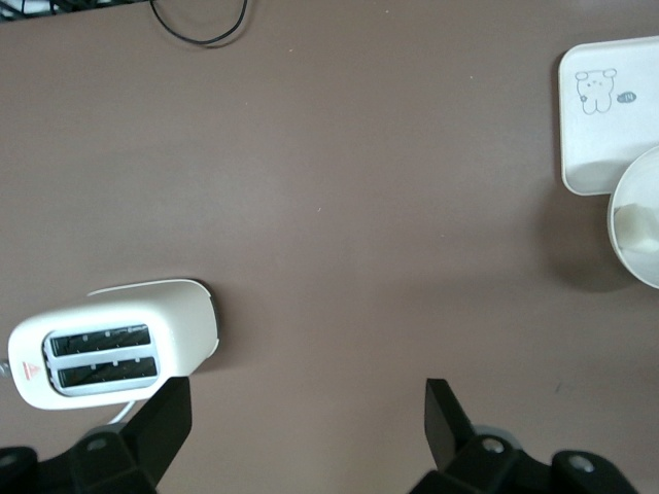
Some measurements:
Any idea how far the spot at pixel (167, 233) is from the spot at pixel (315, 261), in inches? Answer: 9.6 inches
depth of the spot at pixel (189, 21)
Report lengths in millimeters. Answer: 607 millimeters
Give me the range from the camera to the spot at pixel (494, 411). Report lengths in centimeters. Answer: 65.4 centimeters
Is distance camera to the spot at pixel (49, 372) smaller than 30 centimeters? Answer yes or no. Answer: no
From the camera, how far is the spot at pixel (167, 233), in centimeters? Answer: 64.1 centimeters
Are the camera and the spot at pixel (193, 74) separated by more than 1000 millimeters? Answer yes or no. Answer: no
